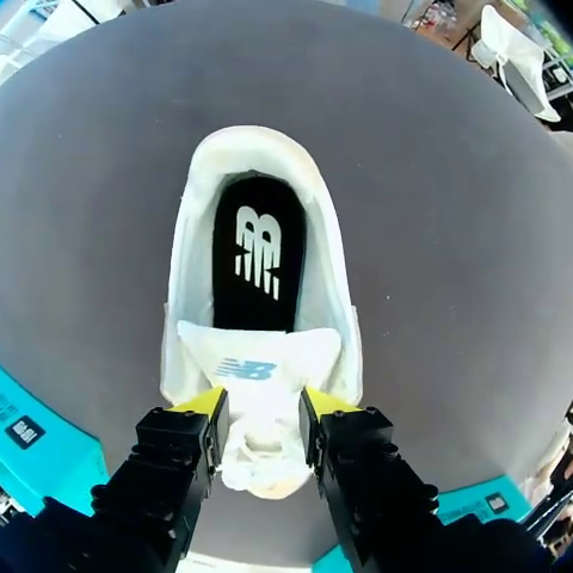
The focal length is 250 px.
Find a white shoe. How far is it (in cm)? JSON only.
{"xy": [269, 299], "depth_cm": 16.3}
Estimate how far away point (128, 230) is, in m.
0.205
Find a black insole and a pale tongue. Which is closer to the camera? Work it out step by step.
Black insole: pixel (258, 241), depth ≈ 15.7 cm
Pale tongue: pixel (263, 369), depth ≈ 12.0 cm
Depths: 12.0 < 15.7
Answer: pale tongue
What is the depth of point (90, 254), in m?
0.212
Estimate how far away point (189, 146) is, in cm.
19.0
